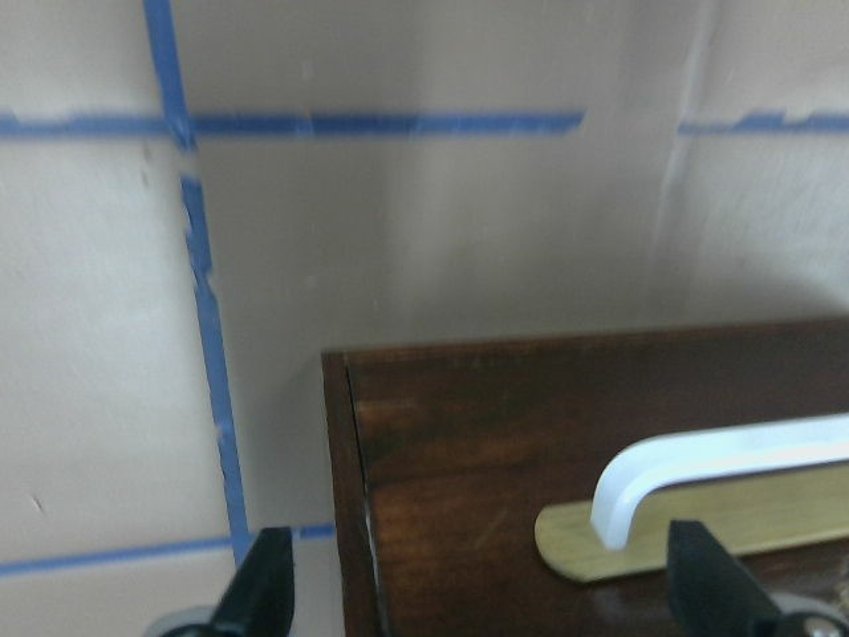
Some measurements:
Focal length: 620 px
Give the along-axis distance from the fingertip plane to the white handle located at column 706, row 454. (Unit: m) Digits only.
0.056
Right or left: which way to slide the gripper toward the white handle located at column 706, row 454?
right
